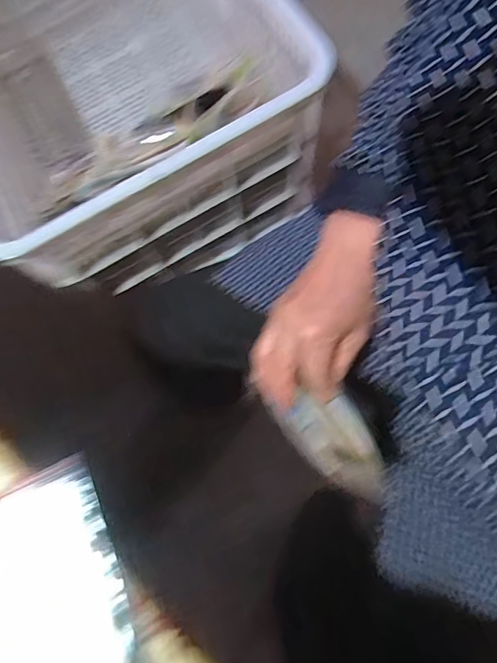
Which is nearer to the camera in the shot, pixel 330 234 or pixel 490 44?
pixel 490 44

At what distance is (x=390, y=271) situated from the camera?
254 mm

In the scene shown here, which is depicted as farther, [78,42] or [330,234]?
[78,42]

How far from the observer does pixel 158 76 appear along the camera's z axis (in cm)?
84.0

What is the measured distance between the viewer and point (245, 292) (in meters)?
0.511

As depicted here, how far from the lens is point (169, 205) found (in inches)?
20.78

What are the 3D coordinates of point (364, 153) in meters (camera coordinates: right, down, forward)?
(0.091, -0.143, 0.358)

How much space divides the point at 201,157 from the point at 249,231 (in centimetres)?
26.0

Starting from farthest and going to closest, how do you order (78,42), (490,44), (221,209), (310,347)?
(78,42), (221,209), (310,347), (490,44)

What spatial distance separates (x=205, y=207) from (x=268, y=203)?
123 mm

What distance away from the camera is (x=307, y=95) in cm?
45.5

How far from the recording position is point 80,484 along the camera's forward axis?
0.972 feet

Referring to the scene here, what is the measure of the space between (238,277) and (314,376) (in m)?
0.192

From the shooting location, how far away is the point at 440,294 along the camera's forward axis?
0.232 meters

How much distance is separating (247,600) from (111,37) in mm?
1143

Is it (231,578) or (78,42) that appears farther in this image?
(231,578)

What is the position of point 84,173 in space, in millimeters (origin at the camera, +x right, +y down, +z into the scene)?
(-241, -235, 642)

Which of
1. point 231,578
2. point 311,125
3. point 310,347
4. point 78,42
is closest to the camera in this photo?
point 310,347

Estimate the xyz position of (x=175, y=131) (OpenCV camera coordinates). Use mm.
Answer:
(-105, -289, 629)

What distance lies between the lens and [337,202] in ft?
1.203

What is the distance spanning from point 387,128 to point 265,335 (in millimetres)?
191

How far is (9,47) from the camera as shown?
80.2cm

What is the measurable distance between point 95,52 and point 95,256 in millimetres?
563
